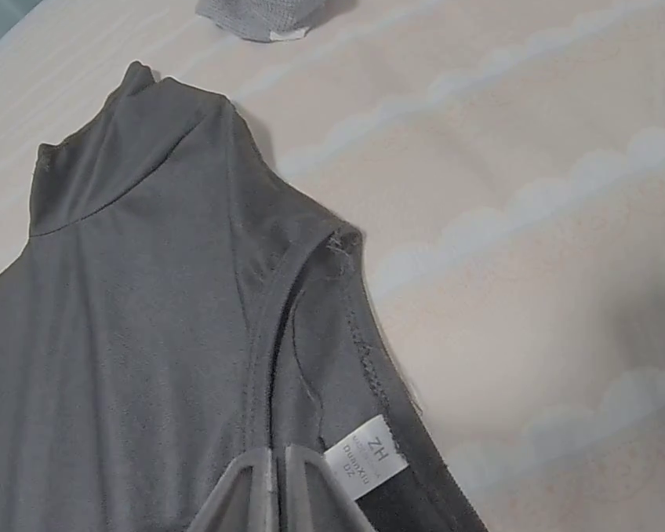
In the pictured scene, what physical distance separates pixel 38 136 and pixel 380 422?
44.5 centimetres

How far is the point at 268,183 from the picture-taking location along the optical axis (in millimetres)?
186

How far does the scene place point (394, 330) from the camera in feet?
0.495

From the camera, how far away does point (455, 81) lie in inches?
7.42

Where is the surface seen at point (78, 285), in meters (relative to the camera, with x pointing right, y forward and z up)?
(-0.154, 0.219, -0.013)

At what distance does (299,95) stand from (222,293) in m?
0.124

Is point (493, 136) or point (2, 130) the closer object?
point (493, 136)

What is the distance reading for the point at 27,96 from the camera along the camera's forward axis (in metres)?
0.440

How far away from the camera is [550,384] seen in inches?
4.94

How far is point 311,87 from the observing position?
22.2cm

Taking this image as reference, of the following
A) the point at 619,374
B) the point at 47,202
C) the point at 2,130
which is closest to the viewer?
the point at 619,374

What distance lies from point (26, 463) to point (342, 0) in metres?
0.355

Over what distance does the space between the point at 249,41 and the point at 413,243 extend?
20.8cm

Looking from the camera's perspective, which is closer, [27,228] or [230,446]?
[230,446]

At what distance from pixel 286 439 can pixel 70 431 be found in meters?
0.121

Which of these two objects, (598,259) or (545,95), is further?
(545,95)

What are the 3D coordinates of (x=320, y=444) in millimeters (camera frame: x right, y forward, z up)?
(-3, 141, -64)

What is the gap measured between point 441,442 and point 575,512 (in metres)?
0.048

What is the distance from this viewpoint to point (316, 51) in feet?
0.772

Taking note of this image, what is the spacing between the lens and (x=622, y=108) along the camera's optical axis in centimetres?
15.2

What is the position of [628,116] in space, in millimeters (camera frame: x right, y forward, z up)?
(128, 149, 61)

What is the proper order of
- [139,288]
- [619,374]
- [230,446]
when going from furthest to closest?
[139,288] → [230,446] → [619,374]

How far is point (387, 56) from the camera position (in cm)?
21.2
